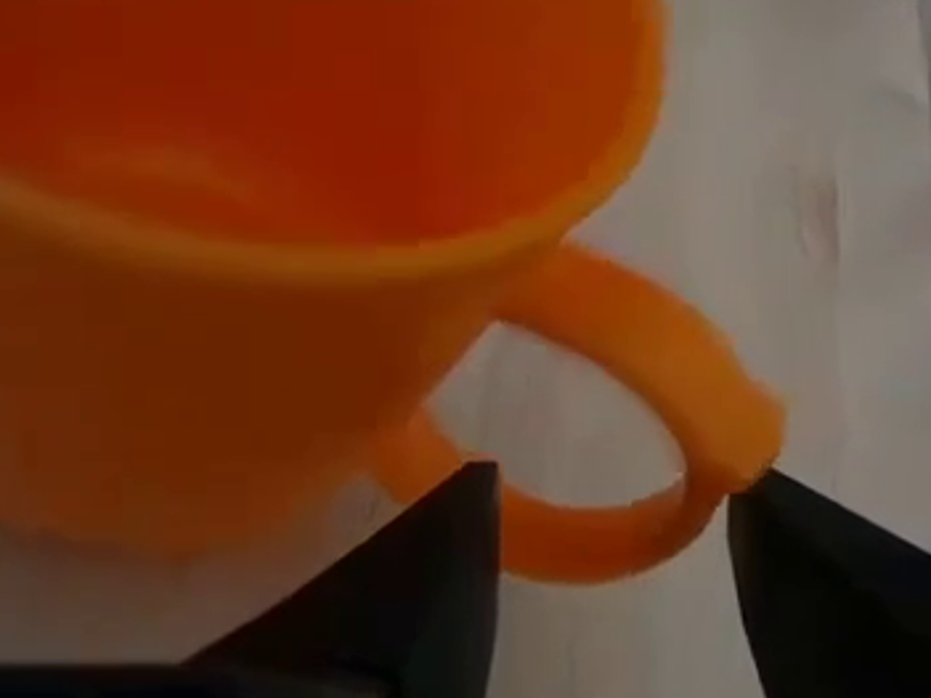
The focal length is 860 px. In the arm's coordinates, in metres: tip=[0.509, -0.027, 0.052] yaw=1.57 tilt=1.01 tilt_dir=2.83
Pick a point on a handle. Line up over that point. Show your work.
Handle: at (584, 303)
Spot straight below the gripper: (631, 514)
Error right in the image ≈ -0.020 m
Error up in the image ≈ 0.009 m
Image right, in the arm's axes = (cos(yaw), sin(yaw)) = (cos(1.57), sin(1.57)) = (0.001, 1.000)
Image up, in the arm's axes = (-sin(yaw), cos(yaw)) = (-1.000, 0.001)
Move = error right × image right + error up × image up = -0.020 × (0.001, 1.000) + 0.009 × (-1.000, 0.001) = (-0.009, -0.020) m
Goal = tip + move = (0.509, -0.027) + (-0.009, -0.020) = (0.500, -0.047) m
Distance to move = √((-0.009)² + (-0.020)²) = 0.022 m
Lined up already (within 0.02 m)? 0.022 ≥ 0.02, so no
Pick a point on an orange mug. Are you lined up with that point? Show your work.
Orange mug: at (189, 134)
Spot straight below the gripper: (631, 514)
Error right in the image ≈ -0.066 m
Error up in the image ≈ 0.069 m
Image right, in the arm's axes = (cos(yaw), sin(yaw)) = (cos(1.57), sin(1.57)) = (0.001, 1.000)
Image up, in the arm's axes = (-sin(yaw), cos(yaw)) = (-1.000, 0.001)
Move = error right × image right + error up × image up = -0.066 × (0.001, 1.000) + 0.069 × (-1.000, 0.001) = (-0.069, -0.066) m
Goal = tip + move = (0.509, -0.027) + (-0.069, -0.066) = (0.440, -0.093) m
Distance to move = √((-0.069)² + (-0.066)²) = 0.095 m
Lined up (within 0.02 m)? 0.095 ≥ 0.02, so no
